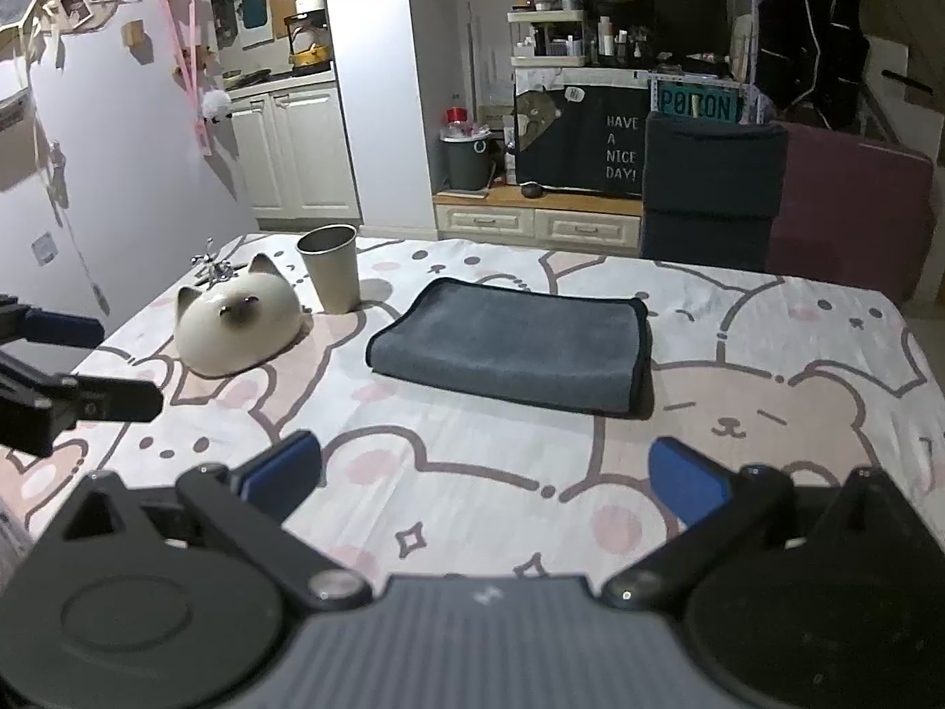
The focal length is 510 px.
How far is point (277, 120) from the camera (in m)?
2.429
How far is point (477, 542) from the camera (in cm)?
38.3
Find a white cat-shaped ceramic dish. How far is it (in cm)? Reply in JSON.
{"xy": [230, 328], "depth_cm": 55.7}
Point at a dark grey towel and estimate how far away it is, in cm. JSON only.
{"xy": [563, 352], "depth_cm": 55.5}
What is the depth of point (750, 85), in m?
1.655
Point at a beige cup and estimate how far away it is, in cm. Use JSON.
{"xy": [328, 251], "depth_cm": 61.3}
